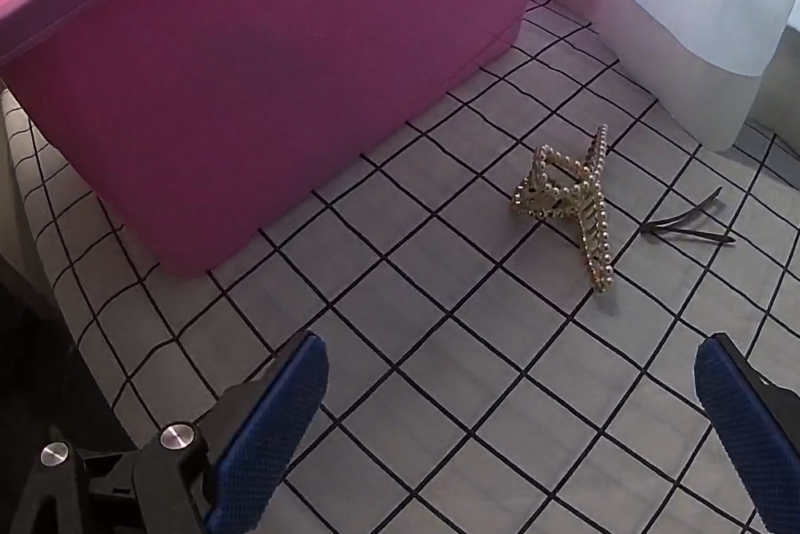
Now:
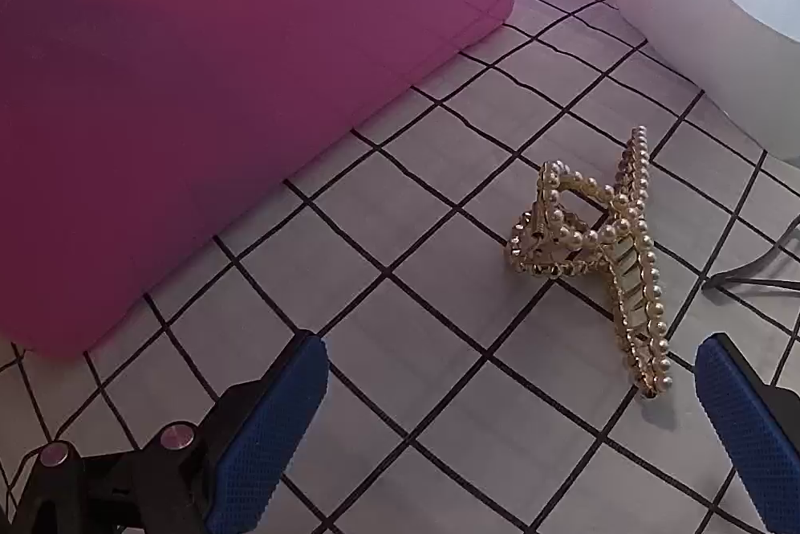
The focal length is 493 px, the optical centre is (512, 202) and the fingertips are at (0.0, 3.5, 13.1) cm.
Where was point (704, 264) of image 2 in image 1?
[644, 218]
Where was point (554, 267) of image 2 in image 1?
[541, 212]
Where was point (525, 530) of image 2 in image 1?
[521, 372]
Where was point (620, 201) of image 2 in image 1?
[585, 172]
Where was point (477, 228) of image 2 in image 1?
[492, 188]
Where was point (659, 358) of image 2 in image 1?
[605, 266]
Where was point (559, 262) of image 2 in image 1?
[545, 209]
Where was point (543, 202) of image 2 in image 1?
[536, 171]
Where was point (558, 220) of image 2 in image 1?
[545, 180]
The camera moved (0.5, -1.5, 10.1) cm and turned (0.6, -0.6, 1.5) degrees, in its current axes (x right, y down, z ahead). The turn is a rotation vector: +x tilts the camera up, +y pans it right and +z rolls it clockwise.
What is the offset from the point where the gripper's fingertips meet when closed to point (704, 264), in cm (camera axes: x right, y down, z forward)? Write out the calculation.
Match in image 1: (644, 218)
Lens distortion: too large to triangulate
Depth ≈ 18.8 cm
Right of the camera ≈ 7.8 cm
Down from the camera ≈ 2.5 cm
Offset = (right, down, depth) - fingertips = (7.8, 2.5, 18.8) - (0.0, 3.5, 13.1) = (7.8, -1.0, 5.7) cm
Between the fingers? no
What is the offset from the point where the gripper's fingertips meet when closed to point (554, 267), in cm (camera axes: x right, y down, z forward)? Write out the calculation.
Match in image 1: (541, 212)
Lens distortion: small
Corrected for the turn = (541, 212) rotated by (-0.6, 0.6, -1.5) degrees = (547, 216)
Parallax in y = 216 - 267 = -51 px
Pixels from centre = 216 - 202 = 14 px
Depth = (focal length · move down - pixels from centre · move ahead) / parallax = (493 · (-1.5) - 14 · 10.1) / (-51) = (-739.5 - 141.4) / (-51) = -880.9 / (-51) = 17.3 cm
Right of the camera = (x - centre x) · depth / focal length = (554 - 512) · 17.3 / 493 = 1.5 cm
Down from the camera = (y - centre y) · depth / focal length = (267 - 202) · 17.3 / 493 = 2.3 cm
Offset = (right, down, depth) - fingertips = (1.5, 2.3, 17.3) - (0.0, 3.5, 13.1) = (1.5, -1.2, 4.2) cm
Between the fingers? no
